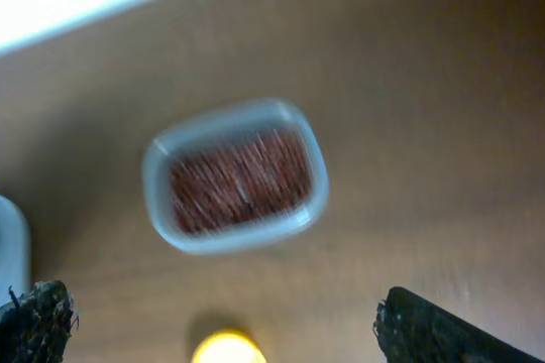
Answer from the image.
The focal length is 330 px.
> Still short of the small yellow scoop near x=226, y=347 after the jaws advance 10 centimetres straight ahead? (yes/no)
Yes.
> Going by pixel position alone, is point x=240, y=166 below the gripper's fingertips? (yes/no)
No.
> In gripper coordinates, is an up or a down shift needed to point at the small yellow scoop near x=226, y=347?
Down.
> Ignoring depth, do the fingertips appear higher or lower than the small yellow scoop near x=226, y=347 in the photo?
Higher.
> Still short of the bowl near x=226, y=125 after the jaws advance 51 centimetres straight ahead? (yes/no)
No.
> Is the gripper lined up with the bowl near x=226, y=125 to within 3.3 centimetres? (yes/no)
Yes.
